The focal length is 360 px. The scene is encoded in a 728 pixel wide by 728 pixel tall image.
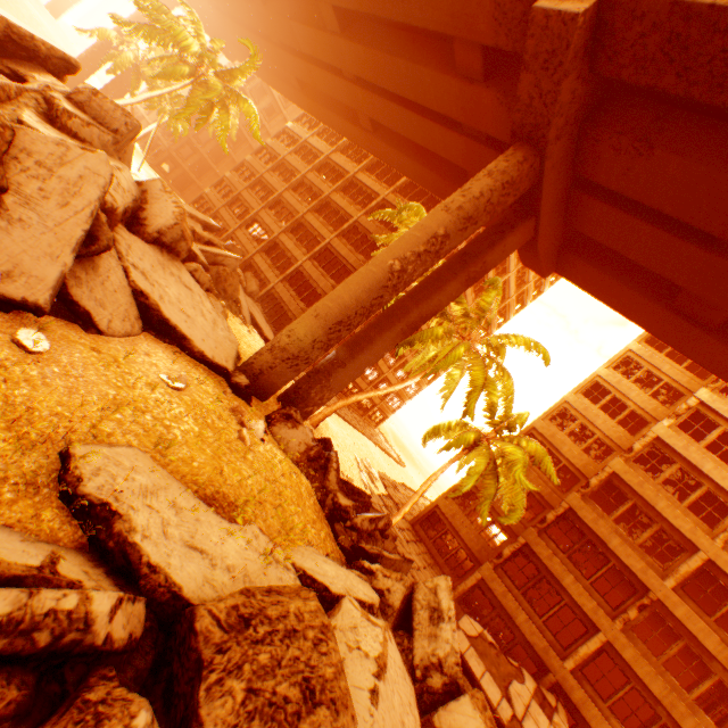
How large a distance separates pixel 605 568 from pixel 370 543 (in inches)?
568

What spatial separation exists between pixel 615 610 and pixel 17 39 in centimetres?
3090

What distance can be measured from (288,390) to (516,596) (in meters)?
15.8

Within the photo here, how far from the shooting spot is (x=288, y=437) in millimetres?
12172

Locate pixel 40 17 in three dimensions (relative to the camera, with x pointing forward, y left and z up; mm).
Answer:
(43094, 38313, 41006)

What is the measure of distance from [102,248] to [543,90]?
13.4m

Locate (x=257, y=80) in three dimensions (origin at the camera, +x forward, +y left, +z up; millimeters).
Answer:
(47031, 13742, 36670)

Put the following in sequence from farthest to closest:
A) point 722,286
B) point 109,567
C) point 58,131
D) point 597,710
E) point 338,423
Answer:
point 338,423 → point 597,710 → point 722,286 → point 58,131 → point 109,567

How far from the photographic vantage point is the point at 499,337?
16500mm

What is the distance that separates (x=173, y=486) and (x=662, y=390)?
32915 millimetres

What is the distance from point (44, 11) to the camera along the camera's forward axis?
46594mm

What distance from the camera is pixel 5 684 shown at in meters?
2.60

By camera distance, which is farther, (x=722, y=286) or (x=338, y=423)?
(x=338, y=423)

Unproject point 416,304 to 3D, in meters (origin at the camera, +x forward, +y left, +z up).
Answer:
(15.37, -2.23, 2.52)

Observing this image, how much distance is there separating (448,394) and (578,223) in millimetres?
9541

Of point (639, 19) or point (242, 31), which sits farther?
point (242, 31)

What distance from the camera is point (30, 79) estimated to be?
10086mm

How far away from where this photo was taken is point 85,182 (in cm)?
668

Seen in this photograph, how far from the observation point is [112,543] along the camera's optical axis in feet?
13.5

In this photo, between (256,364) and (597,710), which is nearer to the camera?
(256,364)

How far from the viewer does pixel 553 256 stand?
18172mm

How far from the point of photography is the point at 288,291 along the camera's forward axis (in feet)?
99.1

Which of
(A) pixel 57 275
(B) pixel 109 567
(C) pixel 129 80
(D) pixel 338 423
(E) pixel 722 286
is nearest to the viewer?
(B) pixel 109 567
